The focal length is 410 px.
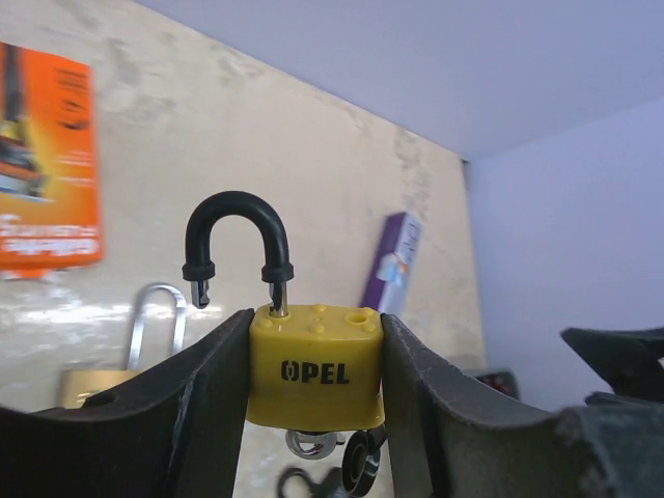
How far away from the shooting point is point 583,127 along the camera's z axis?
78.8 centimetres

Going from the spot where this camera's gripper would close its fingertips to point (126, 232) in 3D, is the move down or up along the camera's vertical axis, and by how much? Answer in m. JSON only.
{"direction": "up", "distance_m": 0.043}

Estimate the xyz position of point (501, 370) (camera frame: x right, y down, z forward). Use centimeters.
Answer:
(31.0, 22.5, 76.4)

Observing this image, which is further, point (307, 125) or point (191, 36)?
point (307, 125)

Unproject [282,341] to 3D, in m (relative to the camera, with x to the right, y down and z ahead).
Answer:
(-0.017, 0.027, 0.124)

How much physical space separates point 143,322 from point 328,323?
30.7 centimetres

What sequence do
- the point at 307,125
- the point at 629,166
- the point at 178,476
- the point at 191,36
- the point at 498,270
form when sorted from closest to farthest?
the point at 178,476, the point at 191,36, the point at 307,125, the point at 629,166, the point at 498,270

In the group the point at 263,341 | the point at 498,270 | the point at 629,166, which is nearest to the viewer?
the point at 263,341

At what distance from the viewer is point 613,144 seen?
0.749m

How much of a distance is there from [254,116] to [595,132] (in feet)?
2.160

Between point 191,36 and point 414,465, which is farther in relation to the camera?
point 191,36

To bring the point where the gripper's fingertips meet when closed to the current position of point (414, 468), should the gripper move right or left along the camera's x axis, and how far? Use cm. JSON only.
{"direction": "right", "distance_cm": 2.3}

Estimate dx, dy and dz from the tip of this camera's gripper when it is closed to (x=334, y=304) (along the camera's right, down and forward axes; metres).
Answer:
(0.003, 0.047, 0.408)

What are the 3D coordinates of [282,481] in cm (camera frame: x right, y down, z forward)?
(-6.2, 25.6, 44.8)

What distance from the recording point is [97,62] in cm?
38.4

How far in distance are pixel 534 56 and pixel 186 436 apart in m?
0.664

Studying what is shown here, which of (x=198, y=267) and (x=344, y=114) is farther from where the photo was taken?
(x=344, y=114)

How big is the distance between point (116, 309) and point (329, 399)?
0.306 metres

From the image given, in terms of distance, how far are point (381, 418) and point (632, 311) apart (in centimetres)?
77.1

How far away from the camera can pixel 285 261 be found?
0.433ft

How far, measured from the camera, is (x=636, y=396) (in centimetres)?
37.5

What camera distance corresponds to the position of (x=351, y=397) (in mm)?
127

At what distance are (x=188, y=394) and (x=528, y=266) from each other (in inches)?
34.45

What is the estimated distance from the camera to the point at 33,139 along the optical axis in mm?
318

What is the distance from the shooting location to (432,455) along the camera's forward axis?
6.6cm

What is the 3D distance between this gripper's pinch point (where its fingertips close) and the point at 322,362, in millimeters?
26

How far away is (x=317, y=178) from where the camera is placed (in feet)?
1.882
